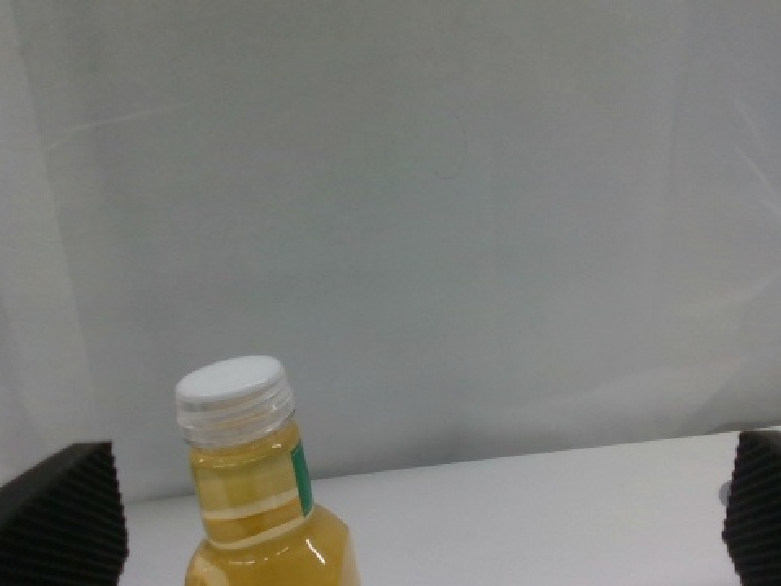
Q: For someone facing the lens head-on, which arm, right or left, could reach the white cap near (x=233, y=396) without crossing their body? Return JSON.
A: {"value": "right"}
Q: If the image is read out row by row starting from the top, is the white cap near (x=233, y=396) reached before the bottle near (x=277, y=544)? Return JSON.
A: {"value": "yes"}
Q: Which of the white cap near (x=233, y=396) or the bottle near (x=277, y=544) leaves more empty space between itself and the top of the image? Return JSON.
A: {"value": "the bottle"}
